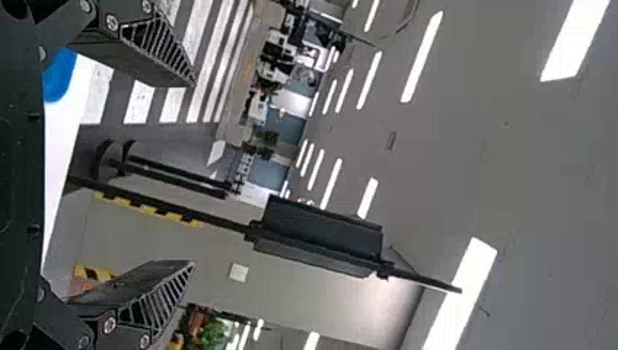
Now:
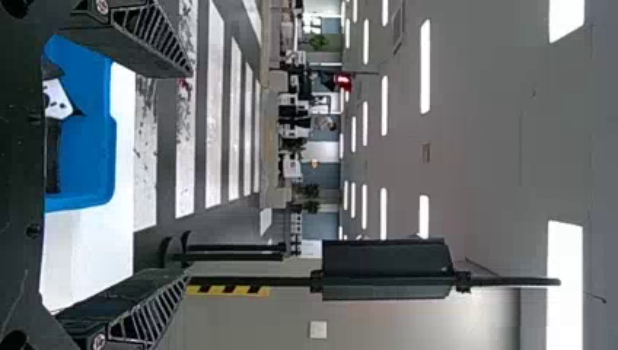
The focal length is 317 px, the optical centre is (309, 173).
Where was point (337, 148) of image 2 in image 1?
[309, 104]
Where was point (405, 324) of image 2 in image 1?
[319, 289]
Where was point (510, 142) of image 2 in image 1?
[469, 158]
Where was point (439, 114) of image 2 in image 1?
[417, 109]
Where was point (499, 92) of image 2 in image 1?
[478, 109]
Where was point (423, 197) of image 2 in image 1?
[373, 181]
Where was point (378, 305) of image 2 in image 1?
[300, 266]
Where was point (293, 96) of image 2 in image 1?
[283, 37]
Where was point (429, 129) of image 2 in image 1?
[402, 119]
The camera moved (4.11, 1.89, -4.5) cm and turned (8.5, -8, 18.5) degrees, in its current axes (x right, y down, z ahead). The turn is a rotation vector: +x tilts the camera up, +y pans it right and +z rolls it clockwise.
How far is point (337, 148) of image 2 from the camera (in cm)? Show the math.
In image 1: (309, 104)
Lens distortion: small
Without the rotation = (309, 104) rotated by (-8.5, 8, -18.5) degrees = (338, 148)
Disparity in x = 338 - 337 = 1 px, too small to triangulate
Depth by eye ≈ 1232.2 cm
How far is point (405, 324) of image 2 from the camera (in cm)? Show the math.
In image 1: (319, 289)
Lens distortion: small
Without the rotation = (319, 289) rotated by (-8.5, 8, -18.5) degrees = (413, 331)
Disparity in x = 413 - 405 = 8 px, too small to triangulate
Depth by eye ≈ 230.3 cm
